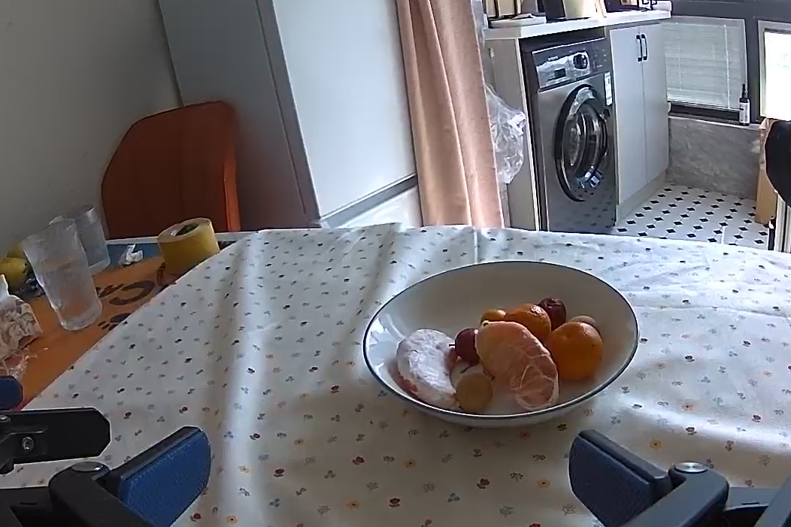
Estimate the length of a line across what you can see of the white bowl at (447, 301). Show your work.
Physical size ~ 20.4 cm
Edges: (363, 343), (637, 343)
Size in pixels = 637 - 363 = 274 px
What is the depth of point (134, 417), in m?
0.45
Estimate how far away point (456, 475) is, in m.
0.34
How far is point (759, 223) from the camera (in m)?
2.10
